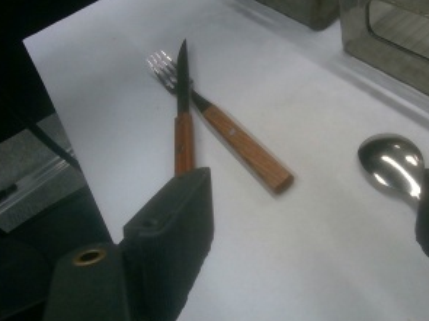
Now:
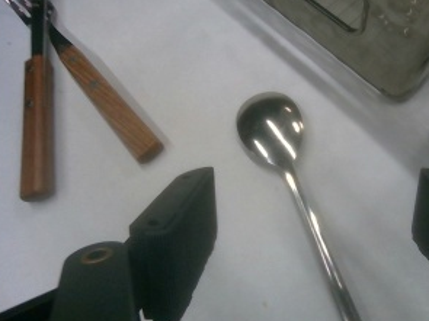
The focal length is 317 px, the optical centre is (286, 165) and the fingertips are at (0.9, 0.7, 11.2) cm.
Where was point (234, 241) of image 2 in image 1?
[369, 263]
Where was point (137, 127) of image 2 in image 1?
[272, 163]
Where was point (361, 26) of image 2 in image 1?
out of view
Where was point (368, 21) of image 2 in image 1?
out of view
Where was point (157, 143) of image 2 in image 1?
[290, 176]
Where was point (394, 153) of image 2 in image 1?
out of view
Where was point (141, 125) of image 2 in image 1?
[275, 162]
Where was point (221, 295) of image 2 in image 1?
[364, 313]
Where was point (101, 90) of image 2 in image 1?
[239, 136]
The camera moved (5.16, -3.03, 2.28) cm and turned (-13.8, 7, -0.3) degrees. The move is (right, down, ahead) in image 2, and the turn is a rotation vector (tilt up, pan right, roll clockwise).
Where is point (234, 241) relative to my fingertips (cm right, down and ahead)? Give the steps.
In image 1: (369, 263)
Lens distortion: small
With the camera's turn undone = (369, 263) rotated by (13.8, -7, 0.3) degrees = (326, 183)
Disparity in x = 326 - 234 = 92 px
Pixels from centre = 326 - 286 = 40 px
Depth = (focal length * move right - pixels from centre * move ahead) / disparity = (317 * 5.16 - 40 * 2.28) / 92 = (1635.72 - 91.2) / 92 = 1544.52 / 92 = 16.8 cm
Right of the camera = (x - centre x) * depth / focal length = (234 - 286) * 16.8 / 317 = -2.8 cm
Down from the camera = (y - centre y) * depth / focal length = (241 - 165) * 16.8 / 317 = 4.0 cm
From the fingertips = (right, down, depth) - fingertips = (-2.8, 4.0, 16.8) - (0.9, 0.7, 11.2) = (-3.7, 3.3, 5.6) cm
Would the fingertips close on that exact spot? no
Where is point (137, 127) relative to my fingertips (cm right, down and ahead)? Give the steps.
In image 1: (272, 163)
Lens distortion: small
With the camera's turn undone = (272, 163) rotated by (13.8, -7, 0.3) degrees = (232, 84)
Disparity in x = 232 - 137 = 95 px
Pixels from centre = 232 - 286 = -54 px
Depth = (focal length * move right - pixels from centre * move ahead) / disparity = (317 * 5.16 - (-54) * 2.28) / 95 = (1635.72 - (-123.12)) / 95 = 1758.84 / 95 = 18.5 cm
Right of the camera = (x - centre x) * depth / focal length = (137 - 286) * 18.5 / 317 = -8.7 cm
Down from the camera = (y - centre y) * depth / focal length = (127 - 165) * 18.5 / 317 = -2.2 cm
From the fingertips = (right, down, depth) - fingertips = (-8.7, -2.2, 18.5) - (0.9, 0.7, 11.2) = (-9.6, -2.9, 7.3) cm
Would the fingertips close on that exact spot? no
